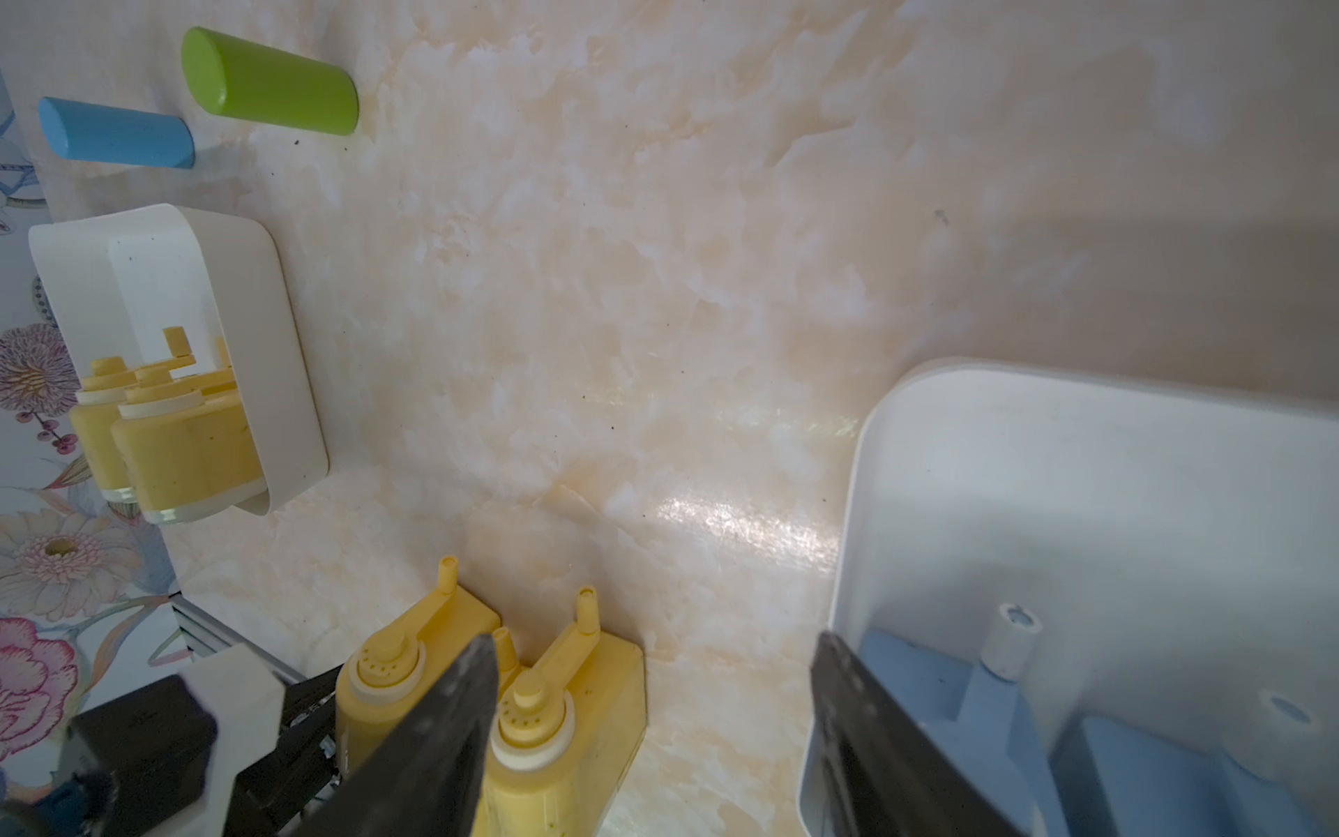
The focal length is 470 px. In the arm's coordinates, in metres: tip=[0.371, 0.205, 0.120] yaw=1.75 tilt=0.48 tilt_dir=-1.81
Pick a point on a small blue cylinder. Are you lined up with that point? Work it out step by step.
Small blue cylinder: pixel (104, 134)
Where the gripper would land: (772, 466)
Error right in the image: about -0.386 m
Error up in the image: about 0.139 m
Image right, in the arm's axes = (cos(yaw), sin(yaw)) = (cos(1.75), sin(1.75)) = (-0.178, 0.984)
Image up, in the arm's axes = (-sin(yaw), cos(yaw)) = (-0.984, -0.178)
Move = error right * image right + error up * image up = -0.386 * (-0.178, 0.984) + 0.139 * (-0.984, -0.178) = (-0.068, -0.405) m
New position = tip + move = (0.371, 0.205) + (-0.068, -0.405) = (0.303, -0.200) m
Distance to move = sqrt((-0.068)^2 + (-0.405)^2) = 0.411 m
Lined up (within 0.02 m)? 0.411 >= 0.02, so no
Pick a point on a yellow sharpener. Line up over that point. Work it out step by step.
Yellow sharpener: pixel (392, 669)
Where the gripper would land: (772, 466)
Error right in the image: about -0.160 m
Error up in the image: about -0.102 m
Image right, in the arm's axes = (cos(yaw), sin(yaw)) = (cos(1.75), sin(1.75)) = (-0.178, 0.984)
Image up, in the arm's axes = (-sin(yaw), cos(yaw)) = (-0.984, -0.178)
Move = error right * image right + error up * image up = -0.160 * (-0.178, 0.984) + (-0.102) * (-0.984, -0.178) = (0.129, -0.139) m
New position = tip + move = (0.371, 0.205) + (0.129, -0.139) = (0.500, 0.066) m
Distance to move = sqrt(0.129^2 + (-0.139)^2) = 0.190 m
Lined up to begin with (within 0.02 m)? 0.190 >= 0.02, so no
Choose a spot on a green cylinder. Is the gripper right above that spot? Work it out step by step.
Green cylinder: pixel (253, 82)
Where the gripper would land: (772, 466)
Error right in the image: about -0.216 m
Error up in the image: about 0.142 m
Image right, in the arm's axes = (cos(yaw), sin(yaw)) = (cos(1.75), sin(1.75)) = (-0.178, 0.984)
Image up, in the arm's axes = (-sin(yaw), cos(yaw)) = (-0.984, -0.178)
Move = error right * image right + error up * image up = -0.216 * (-0.178, 0.984) + 0.142 * (-0.984, -0.178) = (-0.101, -0.238) m
New position = tip + move = (0.371, 0.205) + (-0.101, -0.238) = (0.270, -0.033) m
Distance to move = sqrt((-0.101)^2 + (-0.238)^2) = 0.259 m
Lined up (within 0.02 m)? 0.259 >= 0.02, so no
